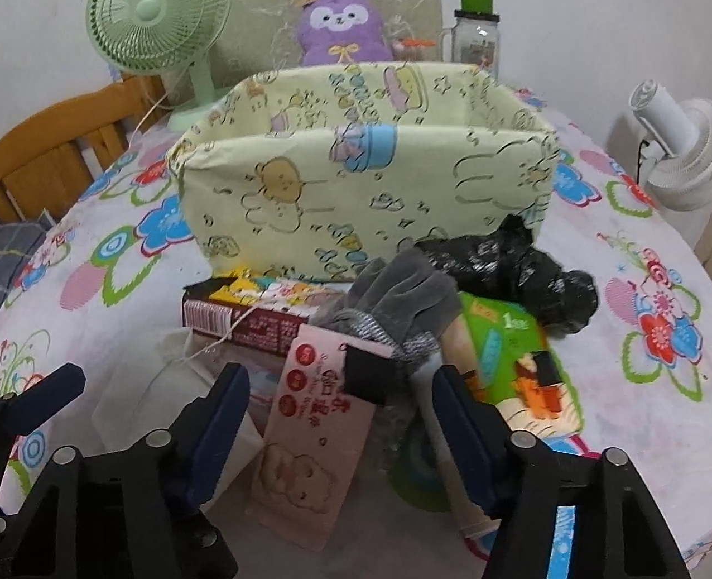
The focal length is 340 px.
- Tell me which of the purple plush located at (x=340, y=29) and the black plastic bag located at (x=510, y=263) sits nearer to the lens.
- the black plastic bag
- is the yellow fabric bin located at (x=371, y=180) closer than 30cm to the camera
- yes
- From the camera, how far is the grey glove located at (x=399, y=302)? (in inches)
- ~5.3in
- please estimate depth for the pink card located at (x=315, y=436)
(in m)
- ~0.119m
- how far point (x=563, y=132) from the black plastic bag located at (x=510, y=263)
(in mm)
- ~353mm
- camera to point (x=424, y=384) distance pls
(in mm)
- ~147mm
